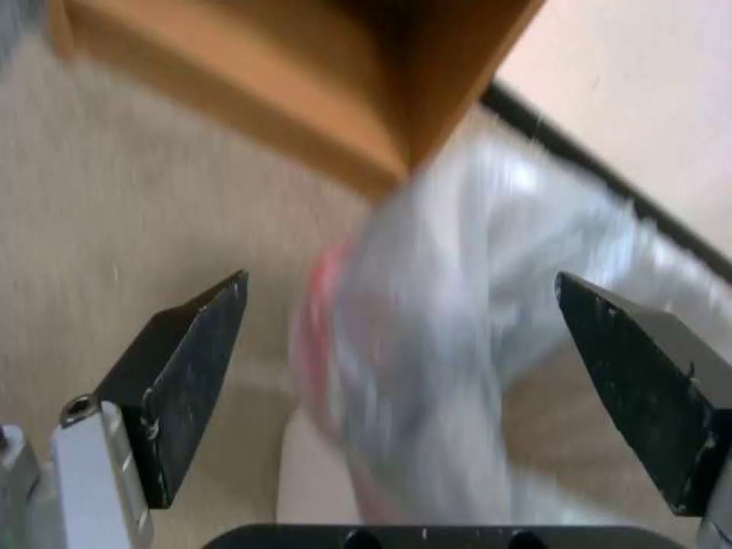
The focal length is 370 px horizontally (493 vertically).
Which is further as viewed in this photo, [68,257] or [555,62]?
[555,62]

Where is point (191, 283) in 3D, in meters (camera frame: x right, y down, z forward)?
(-0.168, 0.007, 0.355)

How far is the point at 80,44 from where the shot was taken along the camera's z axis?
1.200 ft

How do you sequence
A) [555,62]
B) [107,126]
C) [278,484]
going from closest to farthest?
[278,484]
[107,126]
[555,62]

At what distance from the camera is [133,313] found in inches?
12.89

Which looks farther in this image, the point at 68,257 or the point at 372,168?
the point at 372,168

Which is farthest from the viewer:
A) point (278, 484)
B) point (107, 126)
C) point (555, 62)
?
point (555, 62)

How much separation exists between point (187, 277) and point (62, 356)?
10.6 cm

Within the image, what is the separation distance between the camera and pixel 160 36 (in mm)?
349

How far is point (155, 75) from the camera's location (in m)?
0.383

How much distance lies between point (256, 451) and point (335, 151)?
0.244m

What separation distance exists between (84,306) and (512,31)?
0.401 meters

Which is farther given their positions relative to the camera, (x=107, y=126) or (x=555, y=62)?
(x=555, y=62)

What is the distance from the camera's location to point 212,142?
0.416m

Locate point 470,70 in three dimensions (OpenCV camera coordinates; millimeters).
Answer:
(100, -147, 360)

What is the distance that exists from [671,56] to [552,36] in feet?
0.671

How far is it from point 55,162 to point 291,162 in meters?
0.222

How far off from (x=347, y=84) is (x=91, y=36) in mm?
257

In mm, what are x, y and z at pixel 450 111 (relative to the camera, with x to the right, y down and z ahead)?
(84, -123, 379)

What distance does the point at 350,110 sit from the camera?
42.2 cm

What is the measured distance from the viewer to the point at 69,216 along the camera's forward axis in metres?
0.326

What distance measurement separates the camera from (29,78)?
13.60 inches

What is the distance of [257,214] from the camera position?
16.00 inches
